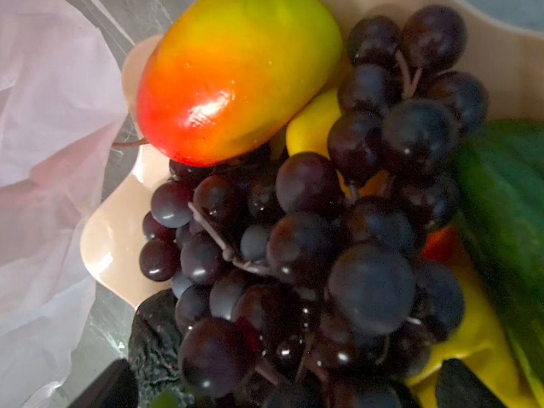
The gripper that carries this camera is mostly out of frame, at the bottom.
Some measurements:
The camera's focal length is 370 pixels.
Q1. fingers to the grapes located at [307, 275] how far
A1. 2.7cm.

